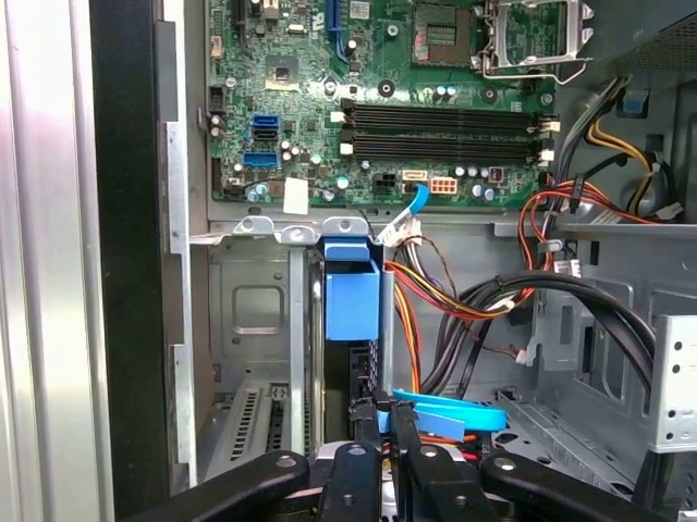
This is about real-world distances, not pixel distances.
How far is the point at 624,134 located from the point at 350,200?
0.227m

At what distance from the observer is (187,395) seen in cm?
15.5

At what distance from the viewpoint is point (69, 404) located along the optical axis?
31.4 cm

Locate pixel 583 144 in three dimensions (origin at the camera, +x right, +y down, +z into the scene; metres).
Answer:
(0.184, -0.096, 0.335)

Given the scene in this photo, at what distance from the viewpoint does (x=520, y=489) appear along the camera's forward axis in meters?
0.099

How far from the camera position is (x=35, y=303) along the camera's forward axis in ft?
1.001

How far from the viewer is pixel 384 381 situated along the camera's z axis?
18.1 cm

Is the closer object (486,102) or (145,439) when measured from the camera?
(145,439)

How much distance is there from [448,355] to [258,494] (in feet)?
0.648

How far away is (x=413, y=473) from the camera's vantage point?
10.6cm

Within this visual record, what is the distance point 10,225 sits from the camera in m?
0.298

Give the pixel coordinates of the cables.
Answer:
[475,311]

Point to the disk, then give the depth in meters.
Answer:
[353, 326], 0.170 meters

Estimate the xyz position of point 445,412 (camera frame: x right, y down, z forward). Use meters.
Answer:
(0.039, 0.058, 0.170)

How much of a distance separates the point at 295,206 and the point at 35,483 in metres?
0.290

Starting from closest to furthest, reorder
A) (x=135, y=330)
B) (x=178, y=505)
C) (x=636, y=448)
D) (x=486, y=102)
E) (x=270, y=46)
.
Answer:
(x=178, y=505)
(x=135, y=330)
(x=636, y=448)
(x=270, y=46)
(x=486, y=102)

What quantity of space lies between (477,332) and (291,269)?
0.219 meters

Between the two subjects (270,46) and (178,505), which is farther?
(270,46)

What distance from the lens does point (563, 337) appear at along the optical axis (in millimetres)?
290
